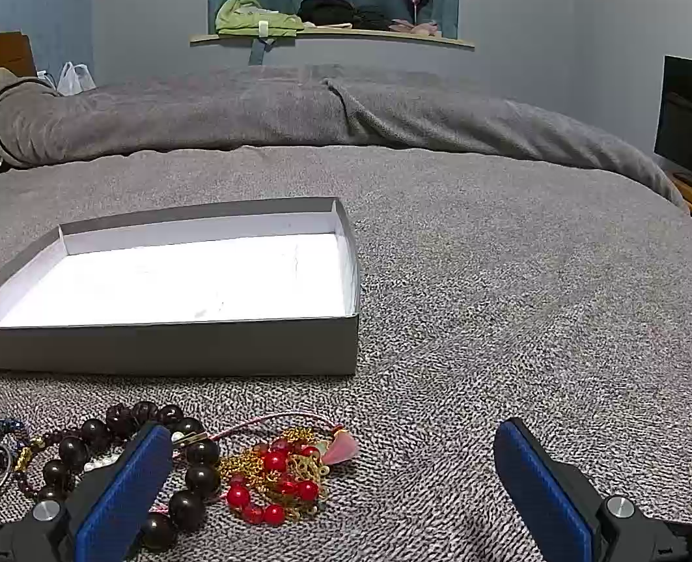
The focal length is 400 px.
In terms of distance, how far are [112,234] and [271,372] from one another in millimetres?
258

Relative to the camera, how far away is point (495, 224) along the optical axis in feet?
1.312

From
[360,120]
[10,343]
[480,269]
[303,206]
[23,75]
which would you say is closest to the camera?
[10,343]

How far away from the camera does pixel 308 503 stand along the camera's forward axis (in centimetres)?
13.1

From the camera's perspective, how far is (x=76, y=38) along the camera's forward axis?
1.567 m

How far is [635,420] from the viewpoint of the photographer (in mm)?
157

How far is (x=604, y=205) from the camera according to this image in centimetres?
50.6

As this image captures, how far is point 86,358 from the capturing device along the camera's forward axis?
0.187m

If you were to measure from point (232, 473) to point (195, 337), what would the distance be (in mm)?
71

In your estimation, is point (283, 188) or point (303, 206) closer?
point (303, 206)

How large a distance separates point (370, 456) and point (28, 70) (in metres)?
2.007

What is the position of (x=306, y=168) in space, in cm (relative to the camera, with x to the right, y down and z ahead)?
(-5.8, -16.7, 57.9)

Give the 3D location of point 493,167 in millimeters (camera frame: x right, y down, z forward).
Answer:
(246, -193, 623)

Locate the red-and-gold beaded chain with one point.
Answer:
(279, 484)

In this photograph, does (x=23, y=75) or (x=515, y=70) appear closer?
(x=23, y=75)

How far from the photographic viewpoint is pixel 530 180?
57.4 centimetres

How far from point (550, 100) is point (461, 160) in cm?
205.8

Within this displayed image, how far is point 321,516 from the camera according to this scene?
0.128 meters
